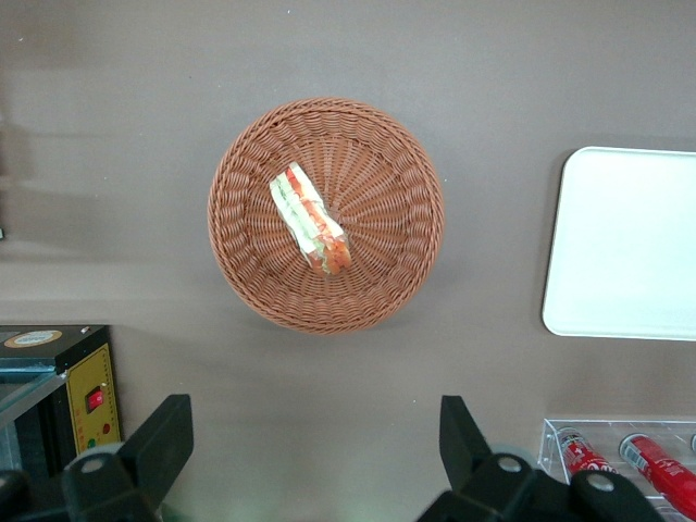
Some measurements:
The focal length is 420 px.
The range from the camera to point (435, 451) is 25.8 in.
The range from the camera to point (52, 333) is 22.1 in.
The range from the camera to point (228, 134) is 21.8 in.
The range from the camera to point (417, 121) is 21.9 in.
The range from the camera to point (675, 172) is 22.5 in.
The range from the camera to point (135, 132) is 21.7 in.
